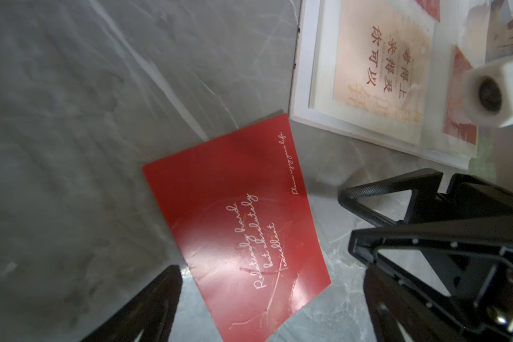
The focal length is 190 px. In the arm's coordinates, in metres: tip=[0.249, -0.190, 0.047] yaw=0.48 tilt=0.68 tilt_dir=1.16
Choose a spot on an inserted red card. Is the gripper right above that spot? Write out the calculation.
Inserted red card: at (227, 188)
Going straight down, the gripper lands at: (239, 246)
Error right in the image ~ -0.008 m
Error up in the image ~ 0.038 m
Image right, in the arm's axes = (cos(yaw), sin(yaw)) = (cos(0.48), sin(0.48)) = (0.887, 0.462)
Image up, in the arm's axes = (-sin(yaw), cos(yaw)) = (-0.462, 0.887)
Move = error right * image right + error up * image up = -0.008 * (0.887, 0.462) + 0.038 * (-0.462, 0.887) = (-0.025, 0.030) m
Target = tip + move = (0.249, -0.190) + (-0.025, 0.030) = (0.224, -0.160) m
Length of the move = sqrt((-0.025)**2 + 0.030**2) = 0.039 m
Lined up (within 0.02 m)? 0.039 >= 0.02, so no
